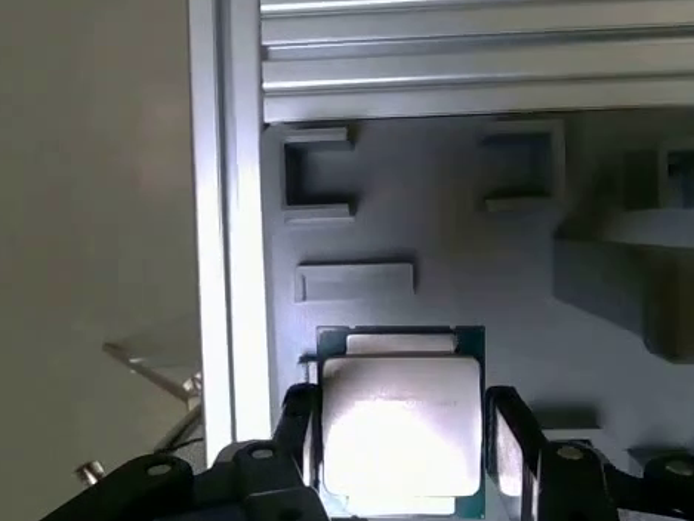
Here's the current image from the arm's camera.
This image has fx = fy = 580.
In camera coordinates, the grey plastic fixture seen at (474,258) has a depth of 28.6 cm.
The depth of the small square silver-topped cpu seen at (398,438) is 15.0 cm.
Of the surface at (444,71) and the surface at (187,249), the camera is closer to the surface at (444,71).
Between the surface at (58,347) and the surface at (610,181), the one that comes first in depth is the surface at (610,181).
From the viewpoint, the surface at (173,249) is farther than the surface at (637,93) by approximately 84.7 cm.
